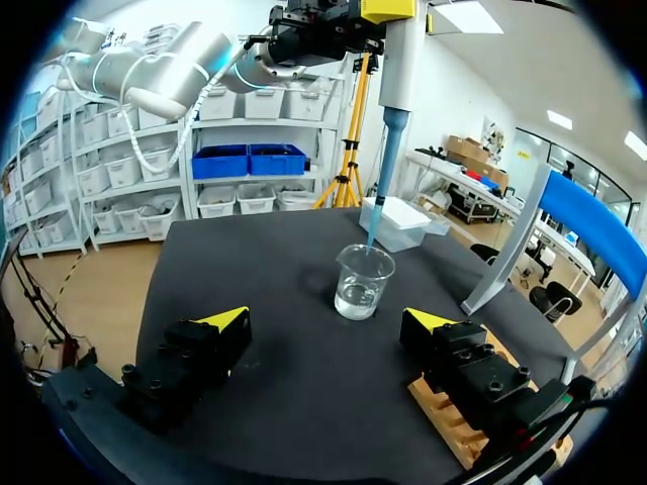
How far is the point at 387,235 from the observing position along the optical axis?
416 millimetres

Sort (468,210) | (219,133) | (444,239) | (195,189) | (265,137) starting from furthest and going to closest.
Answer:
(468,210) → (265,137) → (219,133) → (195,189) → (444,239)

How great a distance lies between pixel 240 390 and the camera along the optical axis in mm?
160

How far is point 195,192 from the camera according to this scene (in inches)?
55.52

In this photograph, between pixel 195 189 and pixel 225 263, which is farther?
pixel 195 189

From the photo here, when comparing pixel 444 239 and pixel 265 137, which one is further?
pixel 265 137

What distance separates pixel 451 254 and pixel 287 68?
48.8cm

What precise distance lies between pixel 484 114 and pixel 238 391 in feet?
15.40

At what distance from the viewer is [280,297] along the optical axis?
11.15 inches

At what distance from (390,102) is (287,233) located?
12.98 inches

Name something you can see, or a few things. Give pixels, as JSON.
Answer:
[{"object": "beaker", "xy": [363, 283]}]

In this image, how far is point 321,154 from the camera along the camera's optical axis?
6.591 feet

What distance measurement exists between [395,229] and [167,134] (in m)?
2.04

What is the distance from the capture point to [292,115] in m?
1.33

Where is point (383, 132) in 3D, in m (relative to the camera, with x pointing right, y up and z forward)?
(0.652, 1.200, 2.230)

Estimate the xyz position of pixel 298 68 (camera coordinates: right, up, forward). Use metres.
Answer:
(-0.042, 0.240, 0.235)

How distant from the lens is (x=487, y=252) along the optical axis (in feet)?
2.92

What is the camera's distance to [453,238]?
0.50 metres
